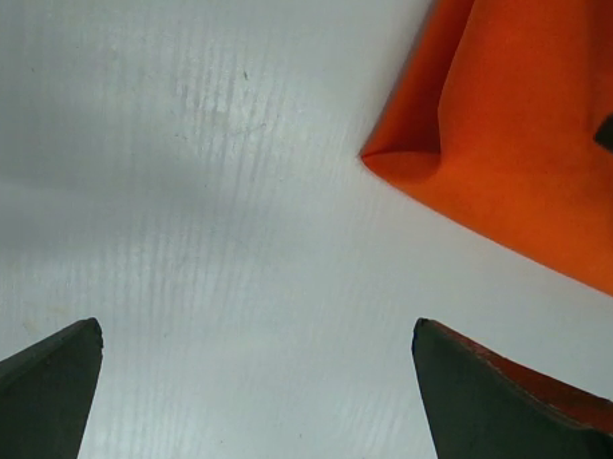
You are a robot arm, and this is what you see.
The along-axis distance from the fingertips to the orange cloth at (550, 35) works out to 105 mm.
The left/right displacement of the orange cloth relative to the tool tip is 107 mm to the right.
